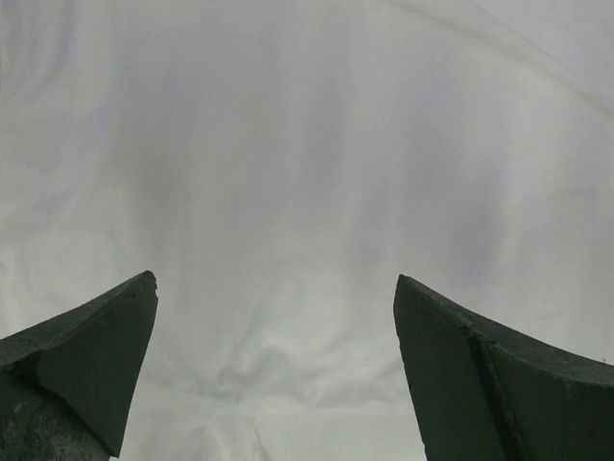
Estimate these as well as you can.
- range to pixel (186,270): 28cm
- camera range to pixel (119,403): 11cm
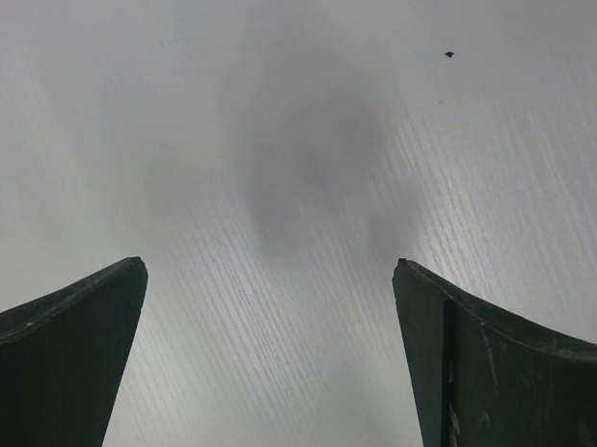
- range to pixel (148,316): 23cm
- camera range to pixel (82,148): 22cm
